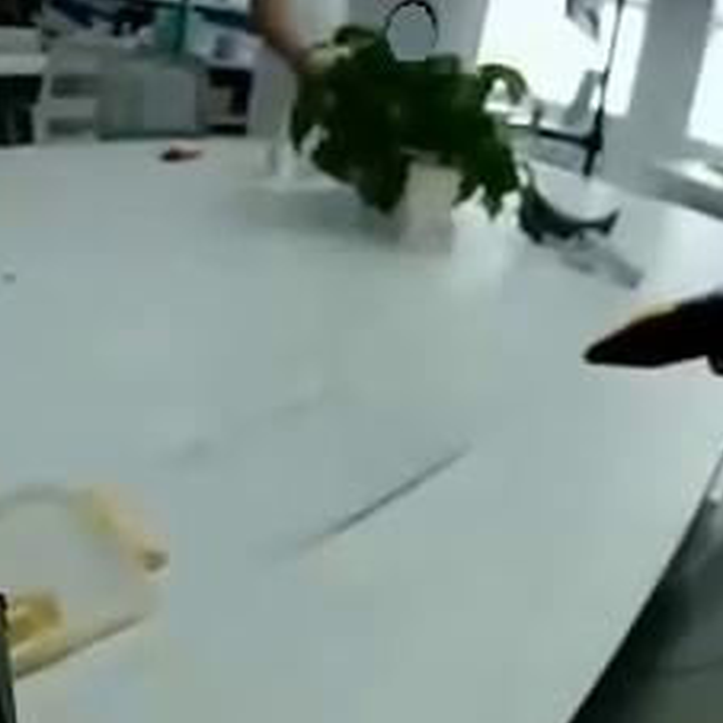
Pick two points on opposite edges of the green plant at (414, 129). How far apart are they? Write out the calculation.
Physical span ≈ 31.1 cm
Edge pixels: (300, 98), (512, 157)
Apparent span = √((512 − 300)² + (157 − 98)²) = 220 px
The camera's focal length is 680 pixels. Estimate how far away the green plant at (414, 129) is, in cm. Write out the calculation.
Depth = focal length × physical span ÷ apparent span = 680 × 31.1 ÷ 220 = 96.1 cm
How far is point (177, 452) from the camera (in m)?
0.403
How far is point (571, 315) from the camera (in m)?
0.804
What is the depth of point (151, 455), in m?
0.393
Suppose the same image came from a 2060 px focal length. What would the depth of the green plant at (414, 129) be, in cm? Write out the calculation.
Depth = focal length × physical span ÷ apparent span = 2060 × 31.1 ÷ 220 = 291.2 cm
